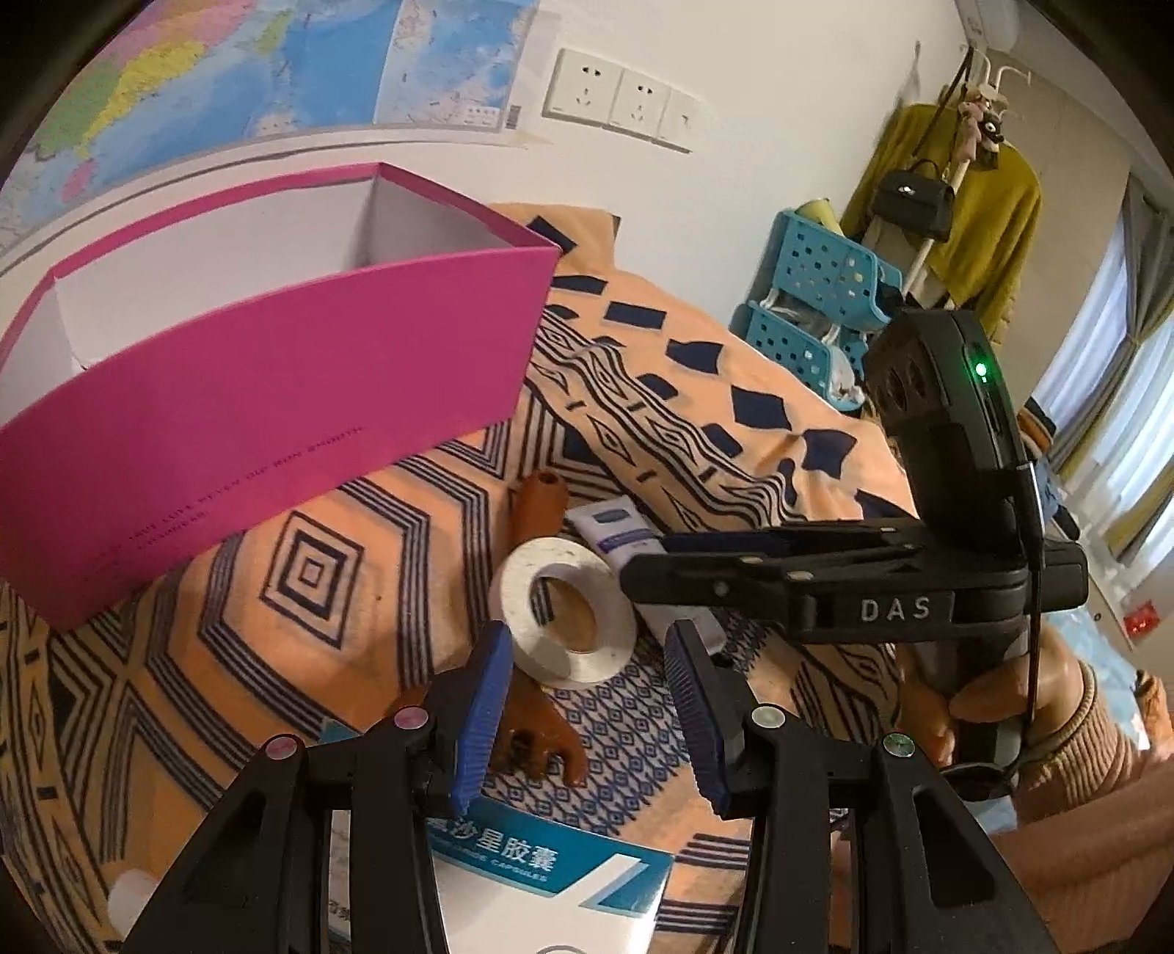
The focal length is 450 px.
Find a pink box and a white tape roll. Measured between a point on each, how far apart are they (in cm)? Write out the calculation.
Pink box: at (254, 346), depth ≈ 11.3 cm
White tape roll: at (552, 558), depth ≈ 17.3 cm
Difference in the image plane ≈ 12.2 cm
Depth difference = 17.3 - 11.3 = 6.0 cm
Total distance = sqrt(difference in the image plane^2 + depth difference^2) = sqrt(12.2^2 + 6.0^2) = 13.6 cm
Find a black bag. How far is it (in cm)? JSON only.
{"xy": [910, 200], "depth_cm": 64.9}
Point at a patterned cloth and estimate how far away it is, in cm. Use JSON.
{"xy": [332, 610], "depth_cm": 15.5}
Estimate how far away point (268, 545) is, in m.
0.16
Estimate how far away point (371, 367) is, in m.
0.16
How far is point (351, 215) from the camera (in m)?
0.27
